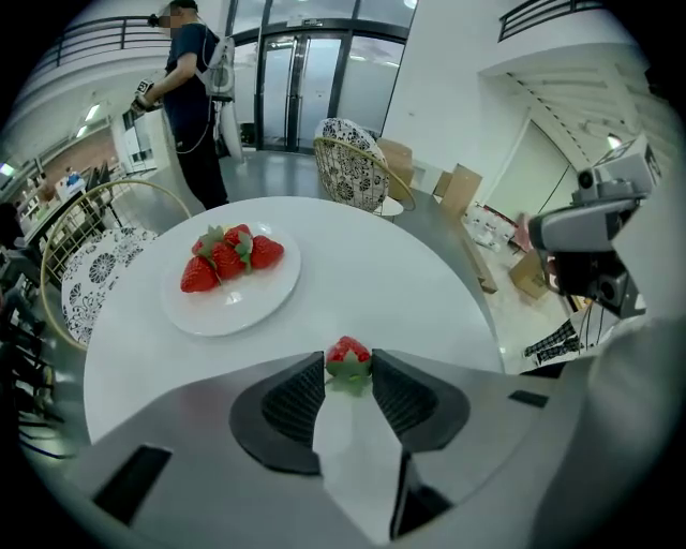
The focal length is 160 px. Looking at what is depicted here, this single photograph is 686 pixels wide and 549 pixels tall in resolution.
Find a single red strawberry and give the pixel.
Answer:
(348, 352)

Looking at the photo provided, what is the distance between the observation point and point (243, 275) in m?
0.14

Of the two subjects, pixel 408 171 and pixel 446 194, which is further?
pixel 446 194

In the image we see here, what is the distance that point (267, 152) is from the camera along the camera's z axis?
266.2 cm

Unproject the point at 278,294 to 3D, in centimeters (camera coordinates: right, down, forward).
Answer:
(-5.9, 1.9, 13.6)

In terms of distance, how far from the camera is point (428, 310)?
16.3 centimetres

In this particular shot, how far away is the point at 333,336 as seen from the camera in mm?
129

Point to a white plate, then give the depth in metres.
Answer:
[230,315], 0.114 metres

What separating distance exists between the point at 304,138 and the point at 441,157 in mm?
2533

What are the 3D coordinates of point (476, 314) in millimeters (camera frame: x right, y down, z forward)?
(166, 54, 169)

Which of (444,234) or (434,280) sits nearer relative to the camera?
(434,280)

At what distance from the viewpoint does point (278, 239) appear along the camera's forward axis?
0.18 m

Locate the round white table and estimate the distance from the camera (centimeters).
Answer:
(375, 269), 18.8 centimeters

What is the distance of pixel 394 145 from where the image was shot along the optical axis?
1.95 metres

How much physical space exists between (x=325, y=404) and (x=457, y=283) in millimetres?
214

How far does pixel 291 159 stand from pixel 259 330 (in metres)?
3.38

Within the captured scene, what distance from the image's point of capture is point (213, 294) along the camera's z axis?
4.80 inches

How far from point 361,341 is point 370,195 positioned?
54.4 centimetres

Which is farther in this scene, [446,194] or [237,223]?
[446,194]

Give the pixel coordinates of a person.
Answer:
[192,75]

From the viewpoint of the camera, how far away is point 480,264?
5.649 feet
